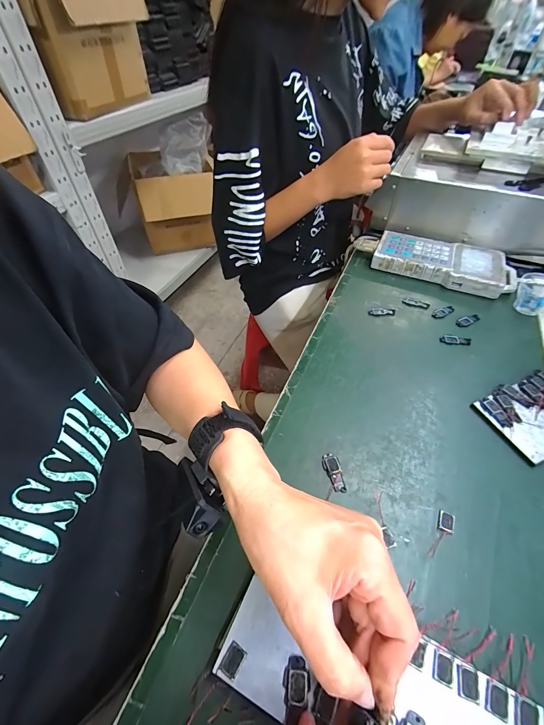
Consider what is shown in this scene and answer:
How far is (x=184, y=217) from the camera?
1.239 metres

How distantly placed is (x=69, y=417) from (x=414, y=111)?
0.893m

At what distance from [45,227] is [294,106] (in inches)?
19.70

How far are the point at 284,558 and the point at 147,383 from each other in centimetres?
21.7

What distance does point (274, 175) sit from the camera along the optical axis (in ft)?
1.951

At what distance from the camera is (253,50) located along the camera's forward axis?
462 millimetres

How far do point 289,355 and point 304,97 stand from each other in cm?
52.4

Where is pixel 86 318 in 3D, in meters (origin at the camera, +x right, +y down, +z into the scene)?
(-0.134, -0.032, 0.222)

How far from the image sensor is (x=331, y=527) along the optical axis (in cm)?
17.9

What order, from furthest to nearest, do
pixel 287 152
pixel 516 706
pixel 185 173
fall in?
pixel 185 173, pixel 287 152, pixel 516 706

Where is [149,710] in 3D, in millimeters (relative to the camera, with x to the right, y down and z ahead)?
(-84, 238, 210)

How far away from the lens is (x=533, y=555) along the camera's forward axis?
0.262m

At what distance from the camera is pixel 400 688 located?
204 millimetres

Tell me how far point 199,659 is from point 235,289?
5.029 feet

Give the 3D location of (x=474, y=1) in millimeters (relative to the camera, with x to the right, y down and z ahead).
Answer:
(631, -1125, 956)

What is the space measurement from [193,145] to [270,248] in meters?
0.901

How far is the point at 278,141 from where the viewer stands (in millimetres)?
553

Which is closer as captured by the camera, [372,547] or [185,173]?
[372,547]

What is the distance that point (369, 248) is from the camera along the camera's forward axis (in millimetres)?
553

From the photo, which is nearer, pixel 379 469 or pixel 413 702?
pixel 413 702

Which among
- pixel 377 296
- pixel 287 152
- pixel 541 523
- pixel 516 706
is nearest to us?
pixel 516 706

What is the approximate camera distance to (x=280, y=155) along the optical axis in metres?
0.570

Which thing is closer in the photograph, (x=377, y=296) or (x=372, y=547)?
(x=372, y=547)
